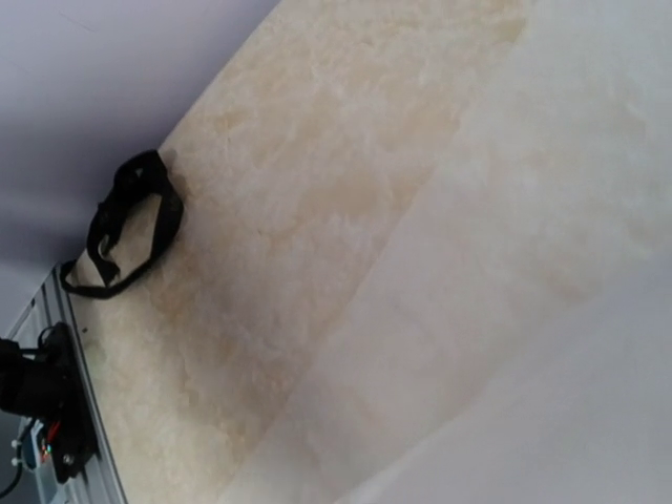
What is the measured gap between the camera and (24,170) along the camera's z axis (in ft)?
2.001

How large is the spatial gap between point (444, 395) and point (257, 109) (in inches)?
14.31

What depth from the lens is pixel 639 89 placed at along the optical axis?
1.000 feet

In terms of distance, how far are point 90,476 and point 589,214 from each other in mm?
493

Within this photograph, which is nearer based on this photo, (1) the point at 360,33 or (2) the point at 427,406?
(2) the point at 427,406

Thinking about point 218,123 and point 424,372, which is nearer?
point 424,372

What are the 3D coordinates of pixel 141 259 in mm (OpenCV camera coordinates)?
(-208, 8, 570)

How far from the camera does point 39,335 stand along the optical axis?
628mm

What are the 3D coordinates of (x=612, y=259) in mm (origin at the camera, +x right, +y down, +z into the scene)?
(158, 4, 280)

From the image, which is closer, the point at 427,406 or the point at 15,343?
the point at 427,406

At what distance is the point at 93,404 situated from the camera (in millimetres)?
521

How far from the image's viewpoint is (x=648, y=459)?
230 millimetres

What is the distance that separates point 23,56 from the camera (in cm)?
53.5

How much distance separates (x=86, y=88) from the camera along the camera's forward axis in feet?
1.935

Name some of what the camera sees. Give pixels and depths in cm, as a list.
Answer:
- ribbon [131, 227]: 61.2 cm

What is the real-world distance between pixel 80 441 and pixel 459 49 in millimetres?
509

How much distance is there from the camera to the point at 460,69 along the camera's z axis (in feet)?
1.316

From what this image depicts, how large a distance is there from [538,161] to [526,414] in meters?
0.160
